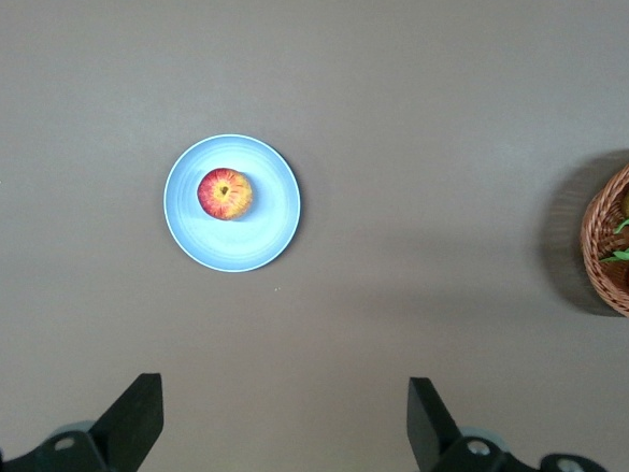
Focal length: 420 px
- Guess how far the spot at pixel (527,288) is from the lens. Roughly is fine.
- 63 centimeters
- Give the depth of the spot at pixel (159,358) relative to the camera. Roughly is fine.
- 66 centimeters
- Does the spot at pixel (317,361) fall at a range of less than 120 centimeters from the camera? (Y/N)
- Y
